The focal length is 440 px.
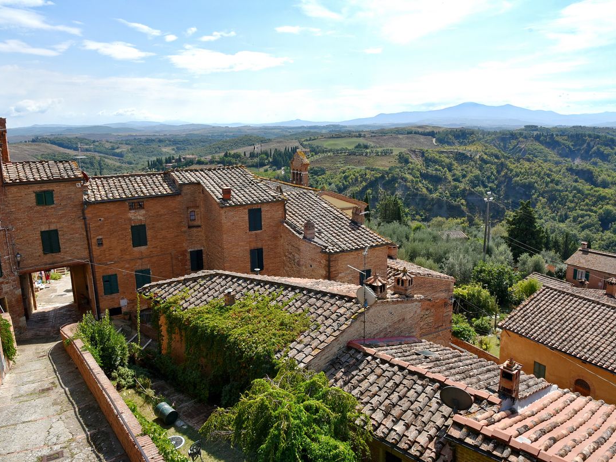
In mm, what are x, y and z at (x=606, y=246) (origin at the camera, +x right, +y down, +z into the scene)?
(53240, 2788, 79730)

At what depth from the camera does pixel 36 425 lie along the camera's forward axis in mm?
9091

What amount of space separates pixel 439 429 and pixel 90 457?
6509 millimetres

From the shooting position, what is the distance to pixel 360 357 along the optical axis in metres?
10.8

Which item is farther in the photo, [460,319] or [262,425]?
[460,319]

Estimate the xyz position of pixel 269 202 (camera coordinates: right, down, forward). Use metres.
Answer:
(-1.95, -1.43, 22.23)

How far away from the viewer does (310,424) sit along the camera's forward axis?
298 inches

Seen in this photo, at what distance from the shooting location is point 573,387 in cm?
1879

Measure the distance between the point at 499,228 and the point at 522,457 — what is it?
2944 inches

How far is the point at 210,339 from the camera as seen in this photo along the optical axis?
1163 centimetres

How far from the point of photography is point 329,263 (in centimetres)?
1918

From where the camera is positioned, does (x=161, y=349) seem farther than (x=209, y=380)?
Yes

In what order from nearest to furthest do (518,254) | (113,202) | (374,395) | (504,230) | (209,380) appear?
1. (374,395)
2. (209,380)
3. (113,202)
4. (518,254)
5. (504,230)

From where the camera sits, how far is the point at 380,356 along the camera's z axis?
1055 cm

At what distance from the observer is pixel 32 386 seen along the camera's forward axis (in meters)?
11.0

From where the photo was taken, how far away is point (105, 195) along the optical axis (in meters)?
21.7

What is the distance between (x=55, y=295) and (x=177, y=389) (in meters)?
18.7

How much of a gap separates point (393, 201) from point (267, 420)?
60.0 metres

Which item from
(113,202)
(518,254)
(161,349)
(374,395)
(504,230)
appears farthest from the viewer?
(504,230)

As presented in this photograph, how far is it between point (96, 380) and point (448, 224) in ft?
229

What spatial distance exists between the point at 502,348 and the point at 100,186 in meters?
22.0

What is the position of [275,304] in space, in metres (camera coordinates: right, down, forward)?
(-0.94, 2.13, 12.64)

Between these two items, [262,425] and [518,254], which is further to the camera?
[518,254]
